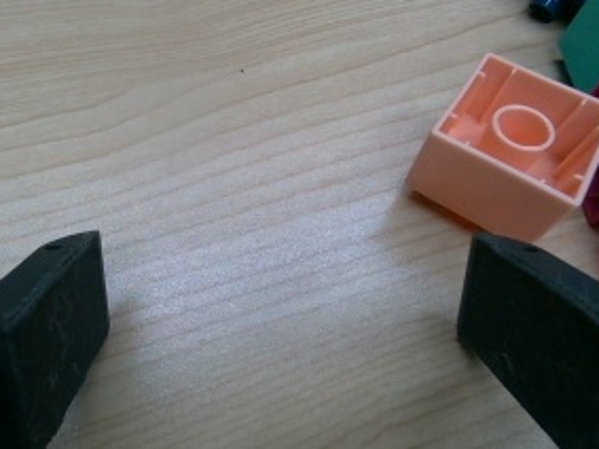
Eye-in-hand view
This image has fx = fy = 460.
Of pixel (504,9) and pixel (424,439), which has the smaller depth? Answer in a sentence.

Looking at pixel (504,9) and pixel (424,439), what sits nearer the lens is pixel (424,439).

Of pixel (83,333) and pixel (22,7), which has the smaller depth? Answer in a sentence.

Looking at pixel (83,333) and pixel (22,7), what sits nearer the lens is pixel (83,333).

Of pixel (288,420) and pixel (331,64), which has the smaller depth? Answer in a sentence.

Looking at pixel (288,420) and pixel (331,64), what sits nearer the lens is pixel (288,420).

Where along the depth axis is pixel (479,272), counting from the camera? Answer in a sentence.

The distance from the camera to pixel (479,272) comes out to 8.8 centimetres.

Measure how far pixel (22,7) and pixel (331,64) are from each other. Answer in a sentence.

distance from pixel (22,7) to pixel (331,64) is roughly 10.5 centimetres

